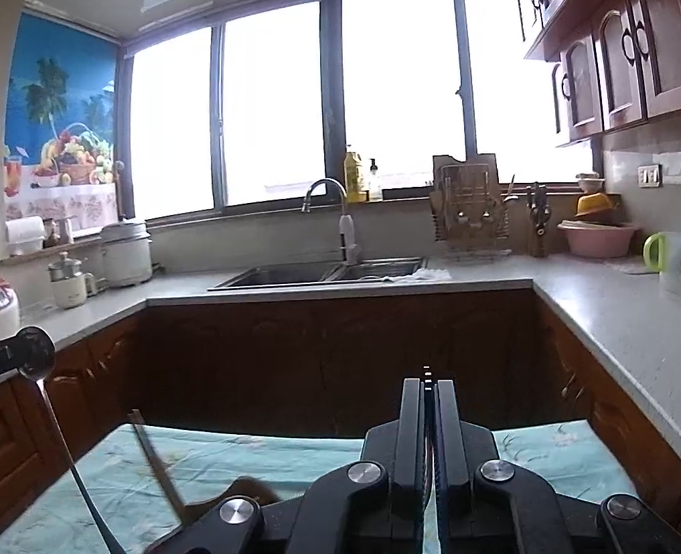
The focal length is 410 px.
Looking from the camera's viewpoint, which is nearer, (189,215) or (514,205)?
(514,205)

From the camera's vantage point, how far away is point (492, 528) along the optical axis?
0.199 ft

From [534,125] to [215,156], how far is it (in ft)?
4.80

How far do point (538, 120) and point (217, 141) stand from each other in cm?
146.4

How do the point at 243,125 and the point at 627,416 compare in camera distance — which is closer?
the point at 627,416

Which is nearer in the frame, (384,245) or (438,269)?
(438,269)

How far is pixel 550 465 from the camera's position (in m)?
0.38

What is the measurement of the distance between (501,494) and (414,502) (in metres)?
0.02

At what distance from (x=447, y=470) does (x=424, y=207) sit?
5.172 ft

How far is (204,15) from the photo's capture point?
174.2cm

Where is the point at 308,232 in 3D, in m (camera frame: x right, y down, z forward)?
(-0.136, -0.185, 1.708)

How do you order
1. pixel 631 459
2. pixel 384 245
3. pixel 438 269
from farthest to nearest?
pixel 384 245 → pixel 438 269 → pixel 631 459

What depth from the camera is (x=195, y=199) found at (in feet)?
6.38

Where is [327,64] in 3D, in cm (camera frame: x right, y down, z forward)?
(-9.2, -93.6, 166.4)

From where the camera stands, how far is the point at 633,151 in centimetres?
123.0

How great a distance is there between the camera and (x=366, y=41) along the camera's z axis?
64.19 inches

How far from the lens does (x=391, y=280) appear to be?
121.6 cm

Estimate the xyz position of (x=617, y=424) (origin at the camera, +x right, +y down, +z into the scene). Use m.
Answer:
(0.428, 0.238, 0.513)

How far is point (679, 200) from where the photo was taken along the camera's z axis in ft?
3.12

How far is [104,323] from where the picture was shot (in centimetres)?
118.0

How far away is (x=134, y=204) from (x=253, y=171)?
750 mm

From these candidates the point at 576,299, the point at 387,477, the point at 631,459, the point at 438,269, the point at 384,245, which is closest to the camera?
the point at 387,477

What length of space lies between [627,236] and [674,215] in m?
0.21
